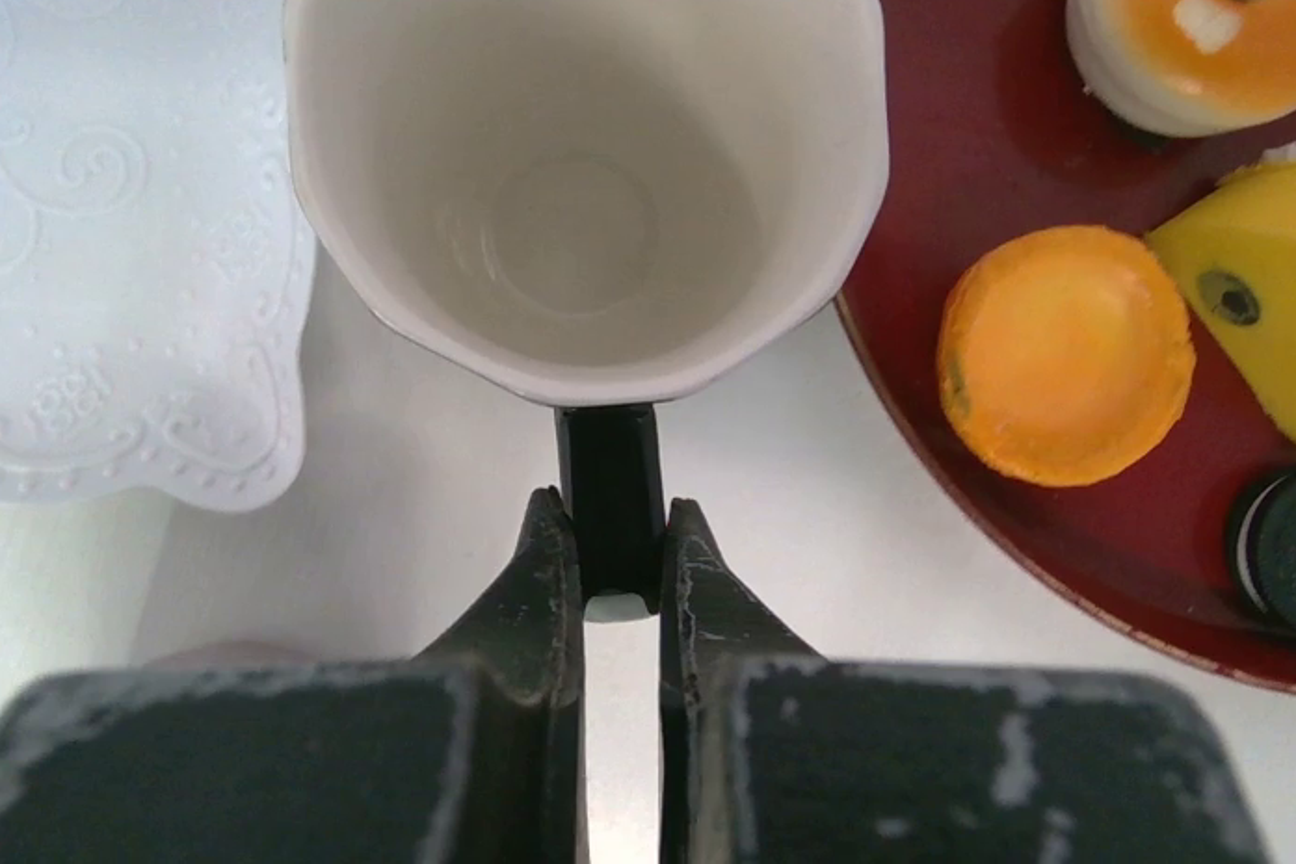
**Question:** Is the dark red round tray at (1055, 530) a place that the black mug at (582, 177) reaches by moving closer to the camera or farther from the camera?
**Answer:** farther

**Question:** Is the round orange tart at (1066, 353) positioned on the right or on the left of the black mug at (582, 177), as seen in the image?
**Answer:** right

**Question:** Can you tell me if the round orange tart at (1066, 353) is narrow enough for a gripper that opens to 10cm?
**Answer:** yes

**Question:** Across the image, toward the dark red round tray at (1055, 530), which way does the black mug at (582, 177) need to go? Left or right?
**Answer:** right

**Question:** Answer down or up: on screen, which way is the black mug at (582, 177) from the dark red round tray at (1055, 530)?
**Answer:** up

**Question:** Assuming the black mug at (582, 177) stays put, should the round orange tart at (1066, 353) be carried down or up in the picture to reach it?
**Answer:** up

